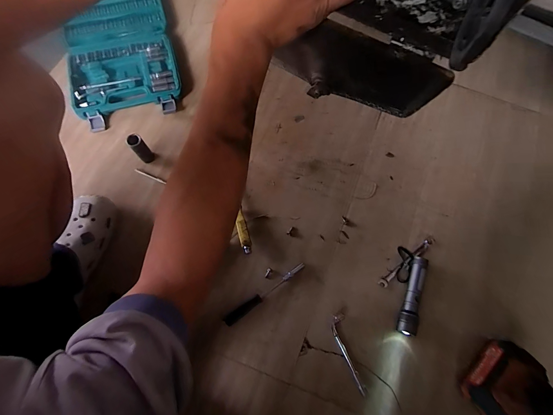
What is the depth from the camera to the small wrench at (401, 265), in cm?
58.1
